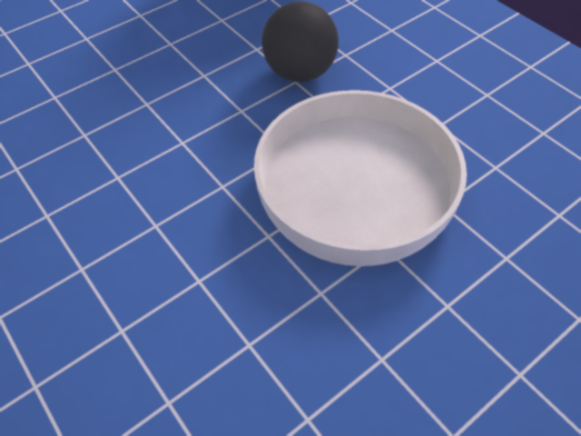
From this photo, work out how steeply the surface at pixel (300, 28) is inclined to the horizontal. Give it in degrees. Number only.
35

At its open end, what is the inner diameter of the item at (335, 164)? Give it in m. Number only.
0.087

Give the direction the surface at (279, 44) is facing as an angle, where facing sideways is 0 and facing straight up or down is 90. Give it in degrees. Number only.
28

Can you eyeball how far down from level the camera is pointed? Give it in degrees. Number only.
54

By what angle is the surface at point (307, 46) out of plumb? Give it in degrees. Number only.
30

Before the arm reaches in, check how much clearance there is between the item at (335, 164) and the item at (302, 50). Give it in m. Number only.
0.019

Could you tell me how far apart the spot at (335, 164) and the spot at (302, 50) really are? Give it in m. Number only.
0.060

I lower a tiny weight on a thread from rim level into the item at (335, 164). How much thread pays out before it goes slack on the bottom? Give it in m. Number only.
0.014

